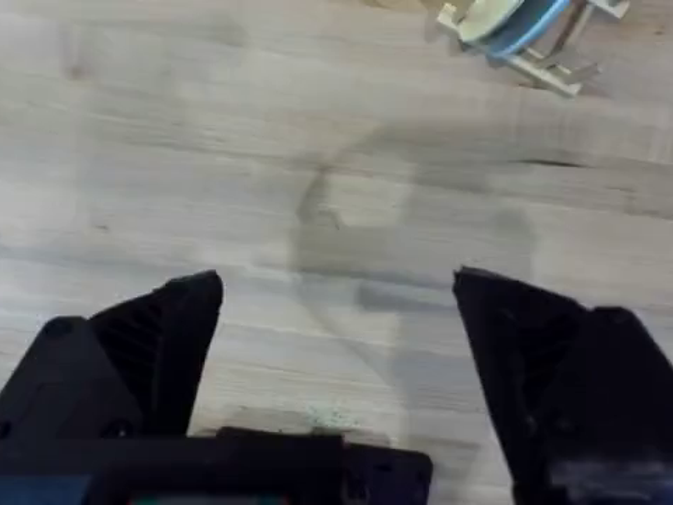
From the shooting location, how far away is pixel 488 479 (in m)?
0.480

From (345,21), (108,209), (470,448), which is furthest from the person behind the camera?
(470,448)

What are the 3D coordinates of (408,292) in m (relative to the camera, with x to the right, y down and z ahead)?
(0.063, 0.035, 0.452)

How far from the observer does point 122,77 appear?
423 mm

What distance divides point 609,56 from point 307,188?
0.269 meters

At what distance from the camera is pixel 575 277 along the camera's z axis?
0.447 meters

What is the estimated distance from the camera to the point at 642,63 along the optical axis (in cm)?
41.7

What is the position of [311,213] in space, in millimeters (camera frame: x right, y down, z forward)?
(-21, -33, 441)

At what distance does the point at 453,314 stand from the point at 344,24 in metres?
0.263

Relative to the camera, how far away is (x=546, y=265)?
44.6 centimetres

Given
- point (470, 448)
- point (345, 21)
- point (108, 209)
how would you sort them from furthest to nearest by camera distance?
point (470, 448), point (108, 209), point (345, 21)

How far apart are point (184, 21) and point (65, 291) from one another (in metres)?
0.255

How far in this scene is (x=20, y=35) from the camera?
0.418 meters

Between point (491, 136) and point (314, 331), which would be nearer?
point (491, 136)

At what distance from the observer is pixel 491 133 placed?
428 millimetres

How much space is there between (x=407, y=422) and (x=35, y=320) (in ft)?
1.141

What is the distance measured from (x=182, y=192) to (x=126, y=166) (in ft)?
0.171

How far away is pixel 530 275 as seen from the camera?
0.448 metres

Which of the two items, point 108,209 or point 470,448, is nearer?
point 108,209

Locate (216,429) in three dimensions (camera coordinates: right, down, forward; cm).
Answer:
(-11.1, 16.4, 47.5)

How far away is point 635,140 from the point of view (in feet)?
1.403

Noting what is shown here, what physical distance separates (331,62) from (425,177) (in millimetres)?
123
